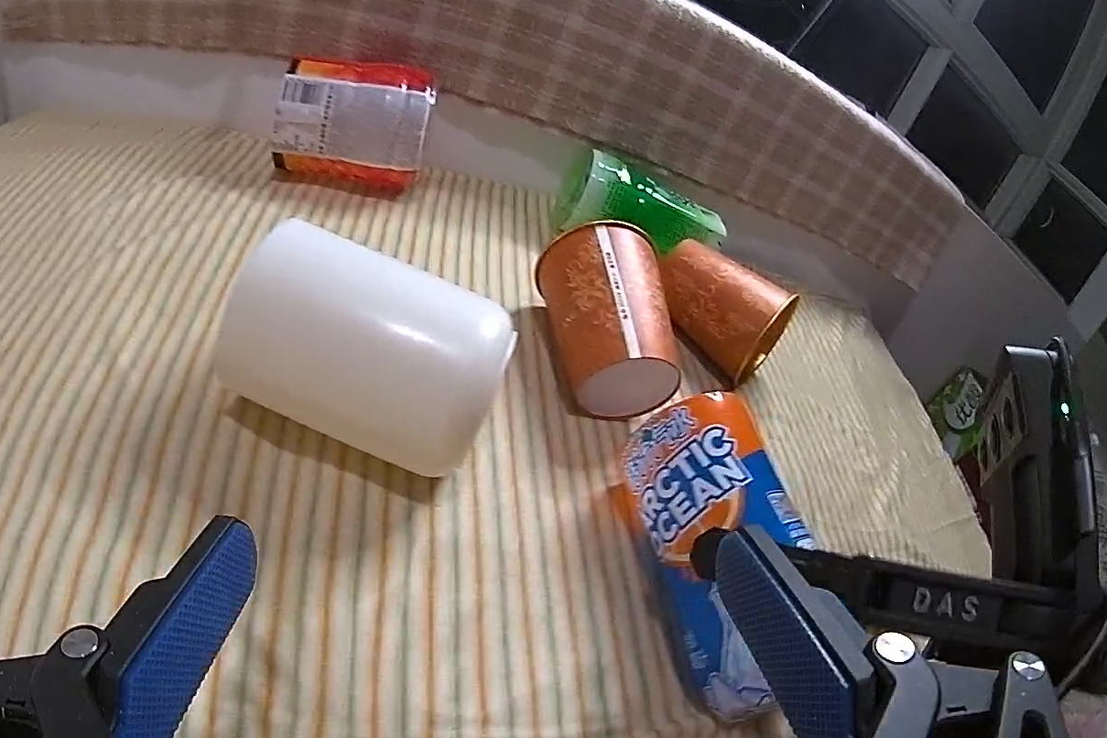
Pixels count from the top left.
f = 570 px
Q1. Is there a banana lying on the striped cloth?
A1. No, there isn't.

Q2. Width across the object at pixel (x=364, y=346), please.
A2. 69 mm

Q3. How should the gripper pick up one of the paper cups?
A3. Grip it gently around its sides so that the thin paper isn't crushed.

Q4. What's the span of the object at pixel (x=364, y=346) along its longest direction?
A4. 100 mm

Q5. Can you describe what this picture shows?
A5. A gripper with blue pads is held over a striped cloth with a white cylindrical container, two orange-brown paper cups, an Arctic Ocean drink, a green container and a red packet lying on it.

